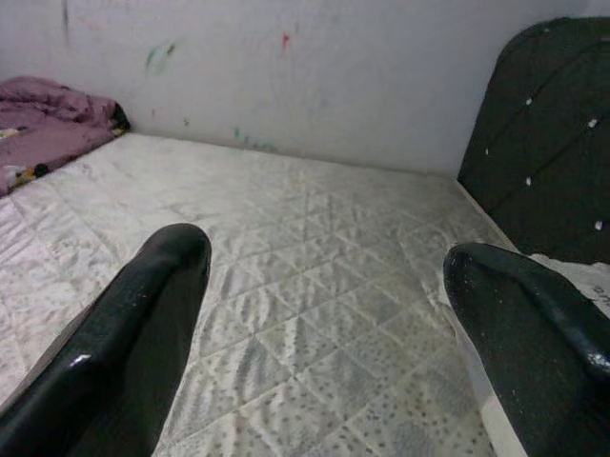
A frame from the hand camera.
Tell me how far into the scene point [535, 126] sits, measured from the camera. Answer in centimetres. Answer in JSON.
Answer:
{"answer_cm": 101.9}
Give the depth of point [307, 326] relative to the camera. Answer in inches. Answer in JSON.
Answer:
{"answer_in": 26.5}
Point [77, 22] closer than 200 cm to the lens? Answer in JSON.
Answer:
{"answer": true}
